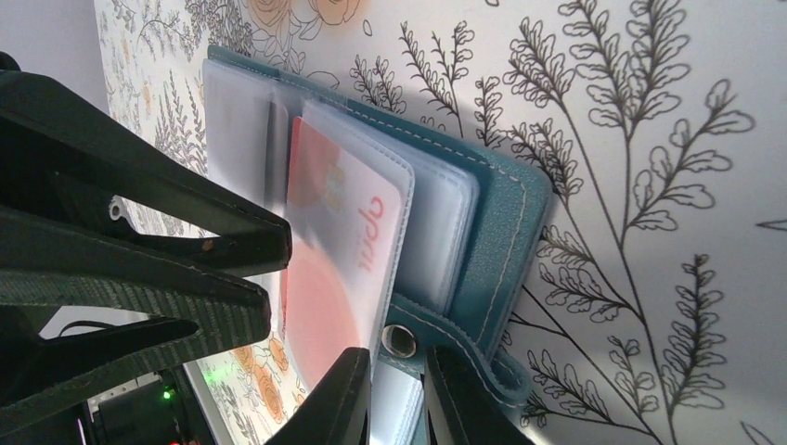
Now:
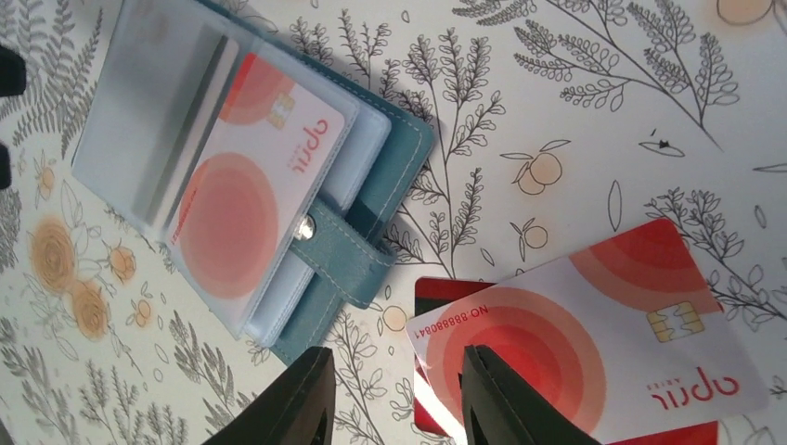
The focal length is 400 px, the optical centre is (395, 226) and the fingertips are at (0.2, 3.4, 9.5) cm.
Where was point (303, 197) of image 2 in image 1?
[376, 306]
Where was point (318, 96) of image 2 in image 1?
[367, 164]
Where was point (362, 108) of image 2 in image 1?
[426, 170]
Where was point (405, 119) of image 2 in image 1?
[505, 167]
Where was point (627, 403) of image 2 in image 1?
out of view
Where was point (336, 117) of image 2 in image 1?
[390, 191]
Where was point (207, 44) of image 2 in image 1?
[261, 114]
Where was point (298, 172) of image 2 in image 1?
[365, 271]
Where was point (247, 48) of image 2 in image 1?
[296, 110]
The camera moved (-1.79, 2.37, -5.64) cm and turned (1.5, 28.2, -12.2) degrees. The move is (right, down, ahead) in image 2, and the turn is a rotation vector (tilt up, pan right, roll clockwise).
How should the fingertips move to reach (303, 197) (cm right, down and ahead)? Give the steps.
Same point in image 1: (376, 306)
Lens distortion: small
Without the rotation = (376, 306) rotated by (-1.5, -28.2, 12.2) degrees = (134, 302)
Parallax in x = 134 - 303 = -169 px
Pixels from centre = 134 - 395 = -261 px
Depth = (focal length × move right - pixels from centre × move ahead) / parallax = (400 × (-1.79) - (-261) × (-5.64)) / (-169) = (-716 - 1472.04) / (-169) = -2188.04 / (-169) = 12.9 cm
Right of the camera = (x - centre x) × depth / focal length = (303 - 395) × 12.9 / 400 = -3.0 cm
Down from the camera = (y - centre y) × depth / focal length = (197 - 226) × 12.9 / 400 = -0.9 cm
Offset = (right, down, depth) - fingertips = (-3.0, -0.9, 12.9) - (0.2, 3.4, 9.5) = (-3.2, -4.3, 3.4) cm
Between the fingers? no
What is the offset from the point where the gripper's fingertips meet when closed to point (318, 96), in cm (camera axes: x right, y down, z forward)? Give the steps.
Same point in image 1: (367, 164)
Lens distortion: small
Without the rotation = (367, 164) rotated by (-1.5, -28.2, 12.2) degrees = (162, 137)
Parallax in x = 162 - 318 = -156 px
Pixels from centre = 162 - 395 = -233 px
Depth = (focal length × move right - pixels from centre × move ahead) / parallax = (400 × (-1.79) - (-233) × (-5.64)) / (-156) = (-716 - 1314.12) / (-156) = -2030.12 / (-156) = 13.0 cm
Right of the camera = (x - centre x) × depth / focal length = (318 - 395) × 13.0 / 400 = -2.5 cm
Down from the camera = (y - centre y) × depth / focal length = (96 - 226) × 13.0 / 400 = -4.2 cm
Offset = (right, down, depth) - fingertips = (-2.5, -4.2, 13.0) - (0.2, 3.4, 9.5) = (-2.7, -7.6, 3.5) cm
Between the fingers? no
